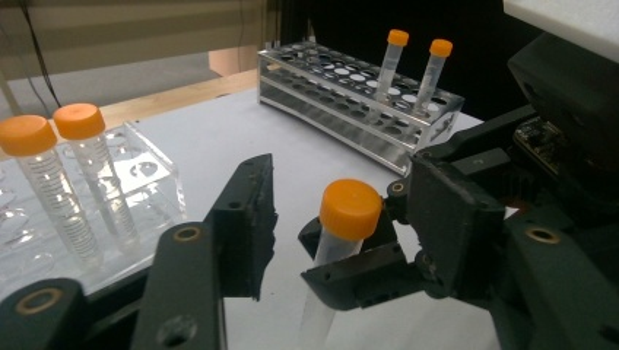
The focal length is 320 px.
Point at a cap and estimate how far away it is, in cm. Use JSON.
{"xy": [349, 212], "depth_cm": 10.5}
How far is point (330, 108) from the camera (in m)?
0.38
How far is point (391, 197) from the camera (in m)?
0.15
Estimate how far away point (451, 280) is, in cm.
7.4
